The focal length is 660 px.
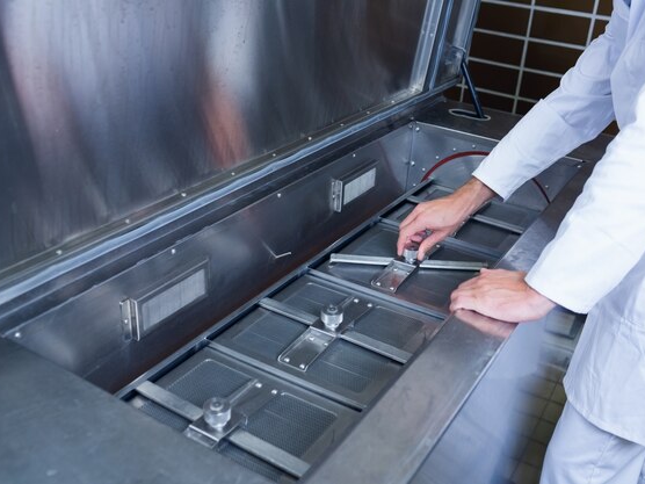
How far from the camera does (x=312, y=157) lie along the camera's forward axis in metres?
1.42

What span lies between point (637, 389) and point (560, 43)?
5.51ft

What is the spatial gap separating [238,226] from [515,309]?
516 millimetres

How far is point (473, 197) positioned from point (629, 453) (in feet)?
1.76

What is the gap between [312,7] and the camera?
128 cm

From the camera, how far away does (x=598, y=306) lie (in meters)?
1.09

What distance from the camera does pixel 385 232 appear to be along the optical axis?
150cm

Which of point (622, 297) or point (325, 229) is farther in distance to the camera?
point (325, 229)

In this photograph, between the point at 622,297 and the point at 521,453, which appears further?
the point at 521,453

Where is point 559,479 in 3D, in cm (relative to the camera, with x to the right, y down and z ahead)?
(43, 43, 119)

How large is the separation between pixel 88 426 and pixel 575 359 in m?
0.81

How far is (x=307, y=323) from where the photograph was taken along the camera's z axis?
1169mm

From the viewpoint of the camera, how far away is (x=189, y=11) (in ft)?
3.31

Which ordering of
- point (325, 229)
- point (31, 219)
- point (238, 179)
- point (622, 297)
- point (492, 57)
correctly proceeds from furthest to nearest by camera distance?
point (492, 57), point (325, 229), point (238, 179), point (622, 297), point (31, 219)

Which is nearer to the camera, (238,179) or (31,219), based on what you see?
(31,219)

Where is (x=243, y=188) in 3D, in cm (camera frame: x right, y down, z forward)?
(-15, -10, 123)

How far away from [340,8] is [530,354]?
79cm

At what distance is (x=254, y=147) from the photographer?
127 cm

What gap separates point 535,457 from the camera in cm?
142

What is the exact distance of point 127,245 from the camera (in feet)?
3.28

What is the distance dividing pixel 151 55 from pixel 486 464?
0.79 meters

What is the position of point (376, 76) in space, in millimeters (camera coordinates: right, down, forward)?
(134, -413, 1637)

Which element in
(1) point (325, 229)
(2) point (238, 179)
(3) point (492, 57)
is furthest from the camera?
(3) point (492, 57)
